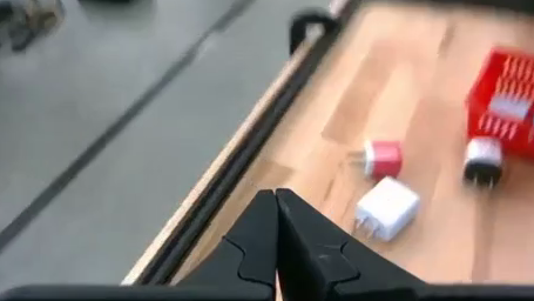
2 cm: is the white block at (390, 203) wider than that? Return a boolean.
True
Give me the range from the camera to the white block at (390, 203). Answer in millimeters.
338 mm.
